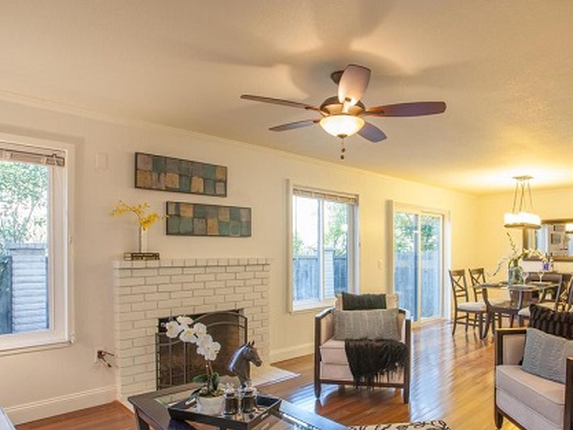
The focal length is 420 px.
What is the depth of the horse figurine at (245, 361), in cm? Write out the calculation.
Endpoints: (253, 341), (232, 375)
True span ≈ 20.5 cm
Apparent span = √((253 − 232)² + (375 − 341)²) = 40 px
Distance from the camera = focal length × true span / apparent span = 420 × 20.5 / 40 = 215.2 cm
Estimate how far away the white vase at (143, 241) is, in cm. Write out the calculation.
Endpoints: (141, 226), (141, 252)
True span ≈ 22.7 cm
Apparent span = 252 − 226 = 26 px
Distance from the camera = focal length × true span / apparent span = 420 × 22.7 / 26 = 366.7 cm
